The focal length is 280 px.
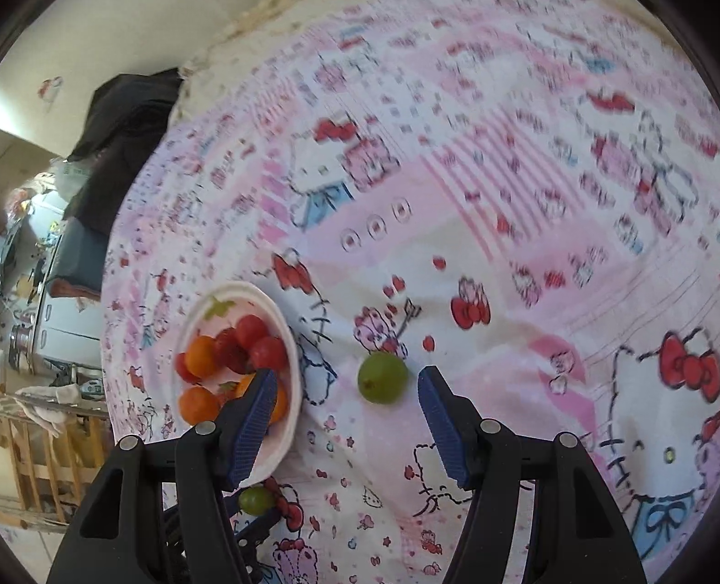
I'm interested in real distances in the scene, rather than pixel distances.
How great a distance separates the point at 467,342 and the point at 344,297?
92 millimetres

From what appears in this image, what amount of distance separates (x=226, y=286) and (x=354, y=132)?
0.639 ft

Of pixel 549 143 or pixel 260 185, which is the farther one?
pixel 260 185

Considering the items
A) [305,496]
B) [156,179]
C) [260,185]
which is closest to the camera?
[305,496]

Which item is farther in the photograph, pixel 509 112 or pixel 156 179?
pixel 156 179

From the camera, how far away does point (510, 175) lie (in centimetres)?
15.4

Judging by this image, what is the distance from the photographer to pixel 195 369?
0.24 meters

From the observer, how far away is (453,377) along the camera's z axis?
6.28 inches

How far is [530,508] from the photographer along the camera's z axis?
0.331 feet

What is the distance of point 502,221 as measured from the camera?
0.500ft

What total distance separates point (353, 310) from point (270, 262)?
0.302 ft

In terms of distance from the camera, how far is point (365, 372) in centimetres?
17.1

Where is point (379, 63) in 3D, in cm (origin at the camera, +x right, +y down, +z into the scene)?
(2.7, -27.5, 25.8)

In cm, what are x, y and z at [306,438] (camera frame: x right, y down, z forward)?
(-4.0, 11.3, 19.5)

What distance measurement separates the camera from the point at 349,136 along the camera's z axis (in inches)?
9.42

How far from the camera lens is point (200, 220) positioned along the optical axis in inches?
13.63

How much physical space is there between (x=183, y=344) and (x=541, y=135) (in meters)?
0.40

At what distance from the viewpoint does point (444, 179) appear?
17.8cm

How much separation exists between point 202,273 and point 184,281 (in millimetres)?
49

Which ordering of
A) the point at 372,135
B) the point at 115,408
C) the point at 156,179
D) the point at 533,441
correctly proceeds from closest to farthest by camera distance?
1. the point at 533,441
2. the point at 372,135
3. the point at 115,408
4. the point at 156,179

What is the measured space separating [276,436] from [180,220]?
0.36 m

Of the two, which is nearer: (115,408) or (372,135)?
(372,135)

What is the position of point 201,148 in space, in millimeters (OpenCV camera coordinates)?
(-303, -283, 434)
